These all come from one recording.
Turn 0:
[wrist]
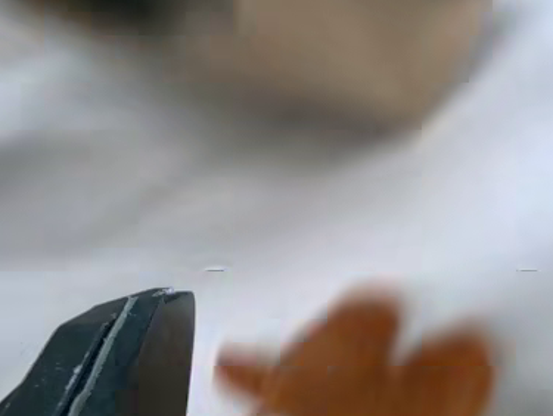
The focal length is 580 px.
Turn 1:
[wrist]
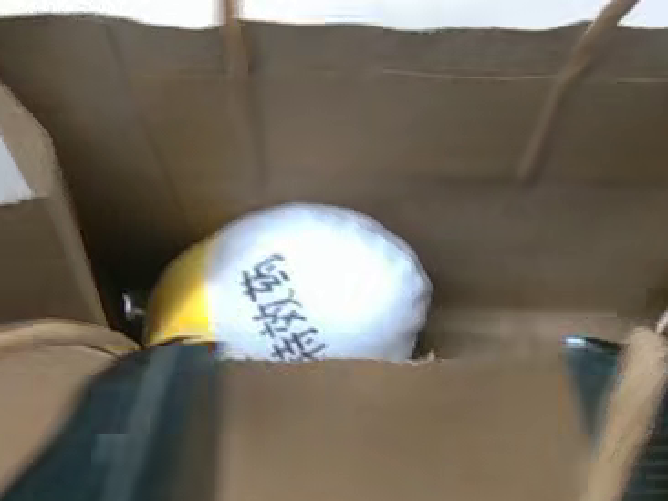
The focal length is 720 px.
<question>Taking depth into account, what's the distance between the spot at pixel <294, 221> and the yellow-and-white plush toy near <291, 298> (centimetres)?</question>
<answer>Straight line: 2.6 cm.</answer>
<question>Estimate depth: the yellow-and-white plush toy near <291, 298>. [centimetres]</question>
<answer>Roughly 20.7 cm.</answer>
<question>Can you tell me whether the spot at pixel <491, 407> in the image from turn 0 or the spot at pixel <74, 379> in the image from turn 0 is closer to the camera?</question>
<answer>Pretty sure it's the spot at pixel <74, 379> in the image from turn 0.</answer>
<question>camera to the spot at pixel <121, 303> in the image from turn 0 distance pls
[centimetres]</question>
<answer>The camera is 8.2 cm from the spot at pixel <121, 303> in the image from turn 0.</answer>
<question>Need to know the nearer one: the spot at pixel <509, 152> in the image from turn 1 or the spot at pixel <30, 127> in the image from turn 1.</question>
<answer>That's the spot at pixel <30, 127> in the image from turn 1.</answer>
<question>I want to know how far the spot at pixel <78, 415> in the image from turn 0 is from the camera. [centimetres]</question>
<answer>Looks like 6.3 cm.</answer>
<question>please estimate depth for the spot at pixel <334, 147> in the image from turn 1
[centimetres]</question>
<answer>Depth: 21.3 cm.</answer>
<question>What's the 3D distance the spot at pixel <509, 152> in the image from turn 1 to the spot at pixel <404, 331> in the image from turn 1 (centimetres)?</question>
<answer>6.1 cm</answer>
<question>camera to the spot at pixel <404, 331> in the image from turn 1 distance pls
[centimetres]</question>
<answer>That's 21.7 cm.</answer>
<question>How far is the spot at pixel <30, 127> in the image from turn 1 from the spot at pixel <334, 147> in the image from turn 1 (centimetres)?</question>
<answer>That's roughly 8.4 cm.</answer>
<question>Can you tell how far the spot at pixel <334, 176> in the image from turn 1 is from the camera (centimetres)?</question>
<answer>Close to 22.0 cm.</answer>
